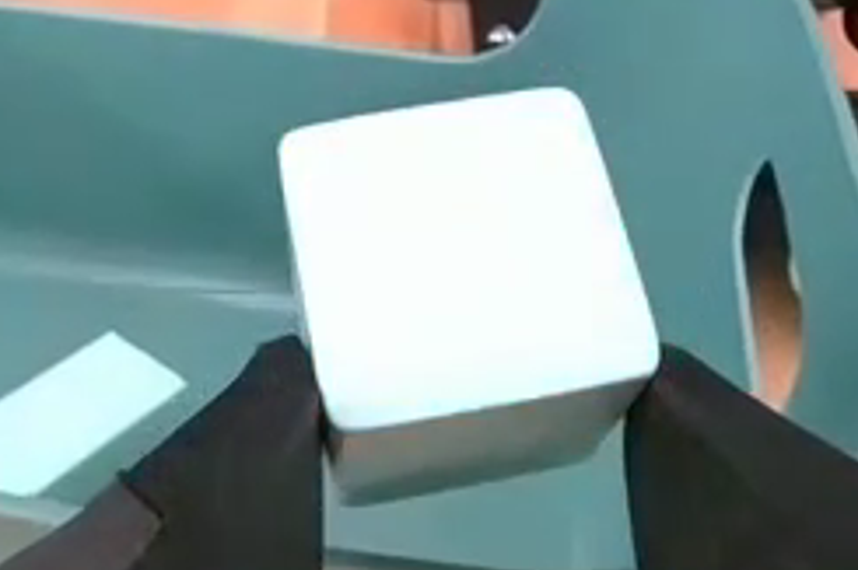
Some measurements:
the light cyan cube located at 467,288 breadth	3.1 cm
